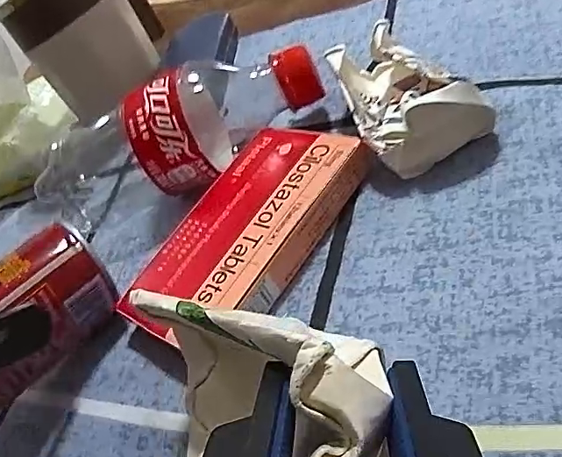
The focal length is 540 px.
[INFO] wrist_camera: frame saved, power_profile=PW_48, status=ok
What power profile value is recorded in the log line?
PW_48
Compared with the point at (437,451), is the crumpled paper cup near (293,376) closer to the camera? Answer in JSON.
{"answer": false}
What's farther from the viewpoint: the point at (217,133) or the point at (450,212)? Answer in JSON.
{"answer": "point at (217,133)"}
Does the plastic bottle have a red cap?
Yes, the bottle has a red cap.
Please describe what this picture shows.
A gripper is positioned over a blue speckled surface scattered with a plastic bottle, a medicine box, a red can-like container and crumpled pale paper items.
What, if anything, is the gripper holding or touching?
A crumpled, cream-coloured paper item
